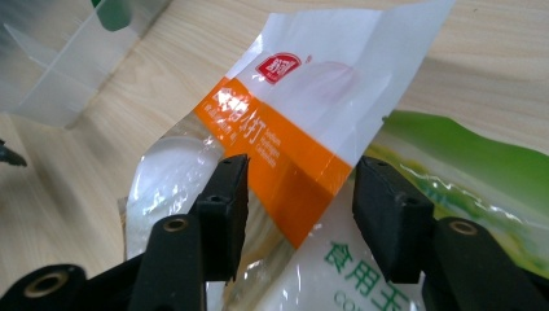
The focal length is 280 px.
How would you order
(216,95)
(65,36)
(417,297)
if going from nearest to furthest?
(417,297)
(216,95)
(65,36)

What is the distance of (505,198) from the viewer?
105 mm

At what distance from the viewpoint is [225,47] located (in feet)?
0.799

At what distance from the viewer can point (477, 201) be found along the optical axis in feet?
0.359

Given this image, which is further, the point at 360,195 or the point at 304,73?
the point at 304,73

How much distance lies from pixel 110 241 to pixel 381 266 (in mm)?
215

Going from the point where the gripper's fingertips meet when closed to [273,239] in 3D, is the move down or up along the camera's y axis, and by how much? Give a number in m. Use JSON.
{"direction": "down", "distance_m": 0.025}

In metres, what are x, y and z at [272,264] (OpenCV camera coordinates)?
(0.000, 0.042, 0.108)

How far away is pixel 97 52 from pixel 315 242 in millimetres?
292

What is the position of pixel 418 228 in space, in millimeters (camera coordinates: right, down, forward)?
(36, 18, 70)

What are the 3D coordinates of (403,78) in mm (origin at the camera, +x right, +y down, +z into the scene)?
(45, -27, 98)

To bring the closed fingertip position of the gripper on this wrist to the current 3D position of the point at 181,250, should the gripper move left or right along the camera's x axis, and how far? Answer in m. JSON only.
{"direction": "left", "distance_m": 0.029}

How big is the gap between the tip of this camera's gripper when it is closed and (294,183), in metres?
0.003

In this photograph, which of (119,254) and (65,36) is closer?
(119,254)

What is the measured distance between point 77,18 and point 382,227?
448mm

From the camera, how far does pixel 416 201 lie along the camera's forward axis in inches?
2.76

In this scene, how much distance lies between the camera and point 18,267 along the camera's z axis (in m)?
0.257

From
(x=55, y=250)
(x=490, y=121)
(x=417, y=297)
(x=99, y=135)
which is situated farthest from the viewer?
(x=99, y=135)

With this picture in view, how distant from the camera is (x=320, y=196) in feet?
0.335

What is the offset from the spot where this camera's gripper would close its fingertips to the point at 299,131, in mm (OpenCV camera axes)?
(2, -19, 9)

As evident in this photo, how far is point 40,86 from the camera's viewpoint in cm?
26.0

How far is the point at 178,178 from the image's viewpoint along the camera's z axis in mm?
167

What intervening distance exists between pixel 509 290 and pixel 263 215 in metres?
0.084

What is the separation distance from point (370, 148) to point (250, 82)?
0.310 ft

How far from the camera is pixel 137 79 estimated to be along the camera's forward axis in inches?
11.21

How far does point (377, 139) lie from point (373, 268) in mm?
56
